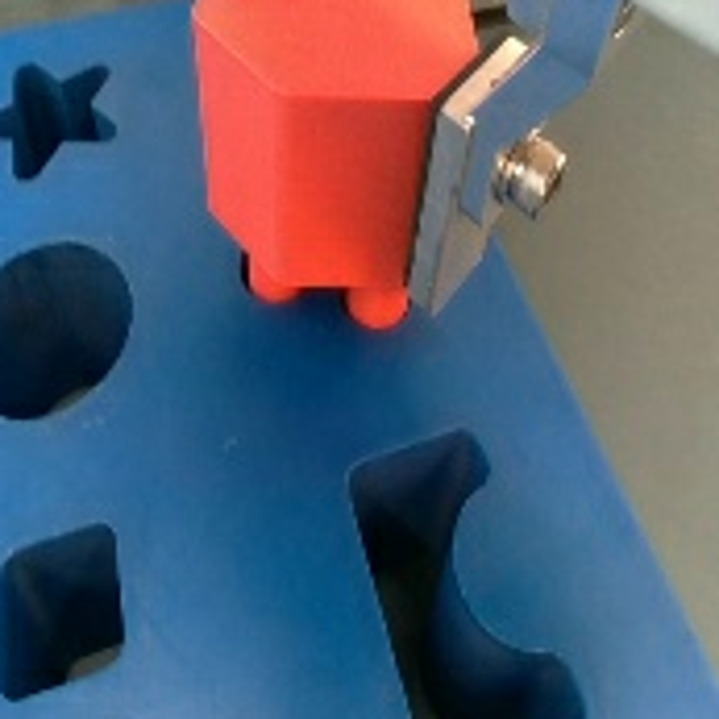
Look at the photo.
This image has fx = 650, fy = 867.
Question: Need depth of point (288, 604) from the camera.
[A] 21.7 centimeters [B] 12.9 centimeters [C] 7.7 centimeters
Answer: [B] 12.9 centimeters

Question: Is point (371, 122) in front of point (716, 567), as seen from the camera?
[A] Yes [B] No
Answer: [A] Yes

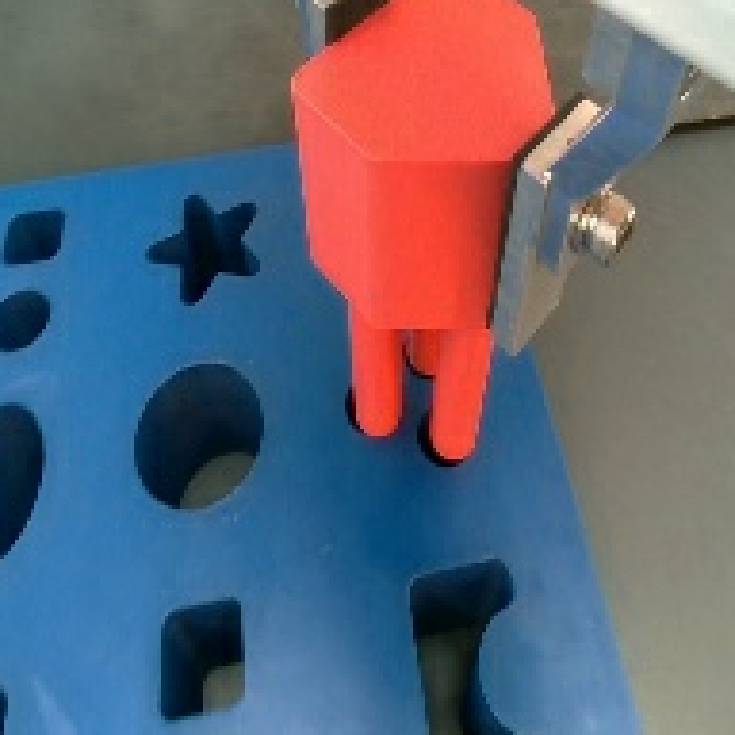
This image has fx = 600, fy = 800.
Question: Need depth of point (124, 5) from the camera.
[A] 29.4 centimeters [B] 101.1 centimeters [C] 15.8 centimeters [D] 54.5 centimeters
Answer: [A] 29.4 centimeters

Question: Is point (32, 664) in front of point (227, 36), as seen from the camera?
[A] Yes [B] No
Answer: [A] Yes

